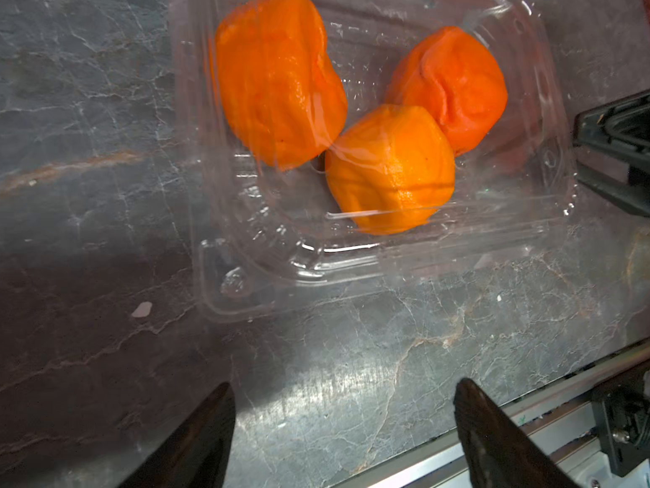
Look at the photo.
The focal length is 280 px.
Input: the move, not forward, that aims the claw at the frontmost orange at (392, 158)? Roughly is fine. Use a full sentence.
Output: To center the frontmost orange at (392, 158) on the tool axis, the gripper moves 0.02 m to the right and 0.06 m up.
